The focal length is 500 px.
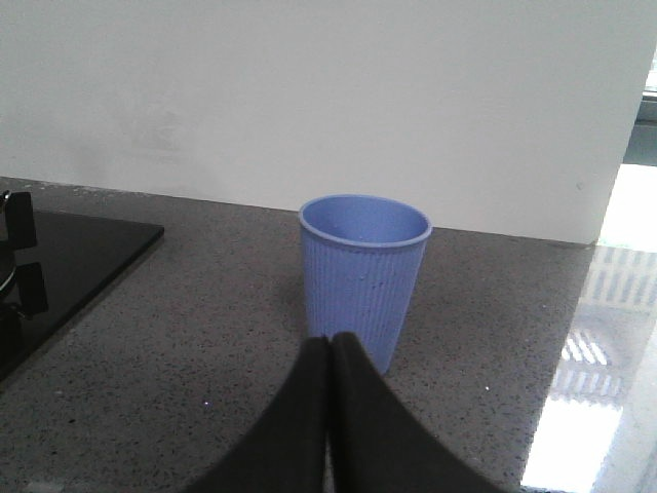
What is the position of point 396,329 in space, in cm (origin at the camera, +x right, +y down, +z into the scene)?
(4.0, 5.8, 31.5)

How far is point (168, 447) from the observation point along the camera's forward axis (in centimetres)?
26.8

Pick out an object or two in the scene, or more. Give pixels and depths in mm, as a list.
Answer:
- speckled grey stone counter (186, 359): 335 mm
- pale-blue ribbed cup (364, 271): 272 mm

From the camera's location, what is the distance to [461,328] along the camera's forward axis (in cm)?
39.5

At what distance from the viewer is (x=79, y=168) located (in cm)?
60.9

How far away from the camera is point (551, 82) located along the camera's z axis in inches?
19.49

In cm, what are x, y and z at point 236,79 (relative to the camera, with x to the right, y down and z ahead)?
(-10.4, -16.9, 54.7)

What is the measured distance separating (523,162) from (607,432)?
0.30 metres

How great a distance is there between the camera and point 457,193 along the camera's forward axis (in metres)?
0.56

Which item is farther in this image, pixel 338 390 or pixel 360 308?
pixel 360 308

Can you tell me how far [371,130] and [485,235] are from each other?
17.3 centimetres

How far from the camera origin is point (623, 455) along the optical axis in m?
0.29

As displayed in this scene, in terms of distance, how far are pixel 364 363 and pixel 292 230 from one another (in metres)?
0.44

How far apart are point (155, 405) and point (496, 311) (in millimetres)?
274

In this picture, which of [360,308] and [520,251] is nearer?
[360,308]

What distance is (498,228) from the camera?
0.57 m

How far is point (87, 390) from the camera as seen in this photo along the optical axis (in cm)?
30.2
